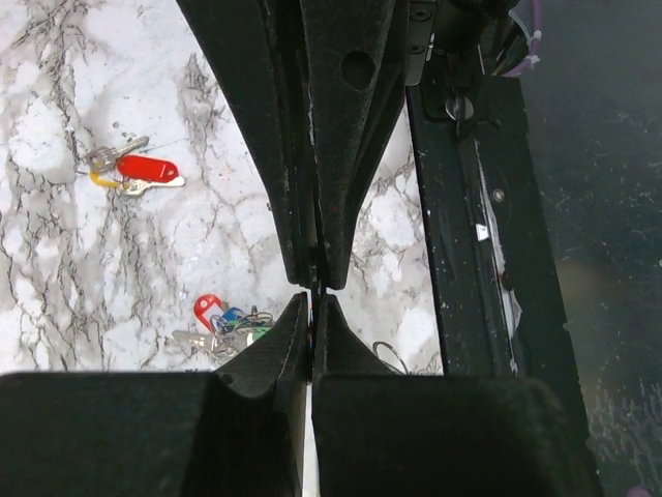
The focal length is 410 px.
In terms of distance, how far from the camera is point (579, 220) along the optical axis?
1.332 feet

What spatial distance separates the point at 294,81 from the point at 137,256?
280mm

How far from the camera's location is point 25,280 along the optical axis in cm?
31.3

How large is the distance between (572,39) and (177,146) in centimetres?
45.2

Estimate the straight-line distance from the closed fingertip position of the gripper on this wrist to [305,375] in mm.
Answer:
39

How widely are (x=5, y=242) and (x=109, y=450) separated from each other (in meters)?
0.38

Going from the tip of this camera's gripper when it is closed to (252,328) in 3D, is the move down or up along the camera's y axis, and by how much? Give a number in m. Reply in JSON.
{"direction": "down", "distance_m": 0.043}

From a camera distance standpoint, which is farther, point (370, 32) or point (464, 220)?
point (464, 220)

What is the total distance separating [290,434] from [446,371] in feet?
0.98

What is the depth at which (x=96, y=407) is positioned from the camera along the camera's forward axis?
3.2cm

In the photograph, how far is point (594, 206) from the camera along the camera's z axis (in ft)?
1.35

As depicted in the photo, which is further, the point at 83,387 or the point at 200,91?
the point at 200,91

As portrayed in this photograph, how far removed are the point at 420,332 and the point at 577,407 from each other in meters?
0.16

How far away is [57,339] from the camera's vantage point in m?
0.31

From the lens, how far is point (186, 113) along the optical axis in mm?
368

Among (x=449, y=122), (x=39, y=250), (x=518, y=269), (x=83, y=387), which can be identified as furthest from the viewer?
(x=449, y=122)

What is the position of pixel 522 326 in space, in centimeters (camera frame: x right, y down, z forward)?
(17.2, 6.7, 36.9)

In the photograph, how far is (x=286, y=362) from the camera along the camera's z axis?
86 mm

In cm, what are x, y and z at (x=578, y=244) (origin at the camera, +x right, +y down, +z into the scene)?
(24.3, -0.9, 39.9)

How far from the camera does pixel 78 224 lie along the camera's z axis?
0.33 meters

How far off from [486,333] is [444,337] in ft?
0.13

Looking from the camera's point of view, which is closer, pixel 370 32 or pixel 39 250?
pixel 370 32

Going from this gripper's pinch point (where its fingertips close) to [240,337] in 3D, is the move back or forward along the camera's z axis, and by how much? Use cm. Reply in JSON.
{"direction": "forward", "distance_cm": 18.0}

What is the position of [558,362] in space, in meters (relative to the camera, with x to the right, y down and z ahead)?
(0.203, 0.099, 0.366)

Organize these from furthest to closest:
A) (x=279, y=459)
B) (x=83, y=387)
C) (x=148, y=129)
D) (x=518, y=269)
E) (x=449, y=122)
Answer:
(x=449, y=122) → (x=518, y=269) → (x=148, y=129) → (x=279, y=459) → (x=83, y=387)

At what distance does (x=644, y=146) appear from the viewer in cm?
44.2

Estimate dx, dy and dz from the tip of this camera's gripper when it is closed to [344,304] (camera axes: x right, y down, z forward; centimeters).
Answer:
(1.6, 2.5, 20.0)
